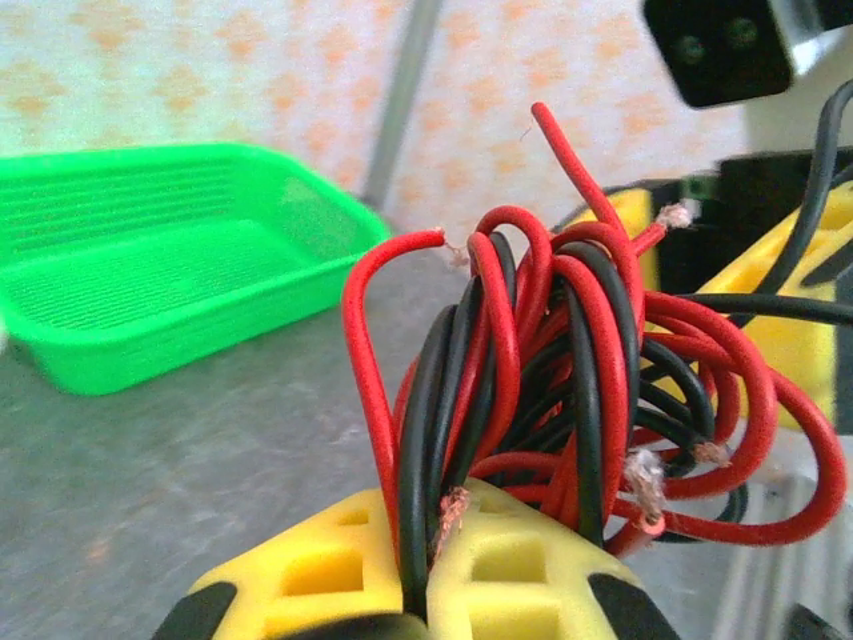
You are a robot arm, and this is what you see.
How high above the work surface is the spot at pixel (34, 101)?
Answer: Around 14.9 cm
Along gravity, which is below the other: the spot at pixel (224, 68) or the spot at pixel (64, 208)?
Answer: The spot at pixel (64, 208)
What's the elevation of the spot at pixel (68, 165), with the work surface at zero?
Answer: Around 9.4 cm
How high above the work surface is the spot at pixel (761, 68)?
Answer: Around 36.8 cm
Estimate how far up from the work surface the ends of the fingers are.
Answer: Around 28.9 cm
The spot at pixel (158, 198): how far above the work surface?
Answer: Around 4.9 cm
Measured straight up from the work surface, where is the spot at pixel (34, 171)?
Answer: Around 9.1 cm
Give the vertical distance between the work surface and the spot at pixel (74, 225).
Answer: Around 3.5 cm
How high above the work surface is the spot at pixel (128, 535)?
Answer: Around 0.0 cm
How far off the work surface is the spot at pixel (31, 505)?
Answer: Around 0.0 cm
